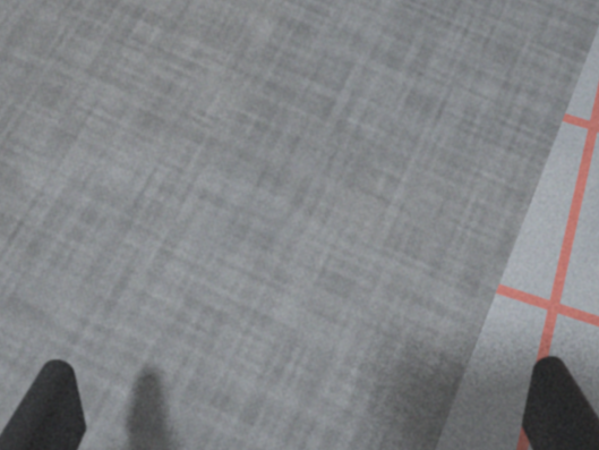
(1) What is the depth value of the point at 314,141 in cm? Format: JSON
Solution: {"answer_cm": 16.8}
(2) Quick sanity check: the point at 173,74 more than 40 cm out from the camera? Format: JSON
Solution: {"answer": false}
(3) Depth of the point at 288,45 from the viewer in cm? Format: JSON
Solution: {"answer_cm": 17.5}
(4) Camera-to-point at 283,340 range in cm? Format: JSON
Solution: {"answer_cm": 15.3}
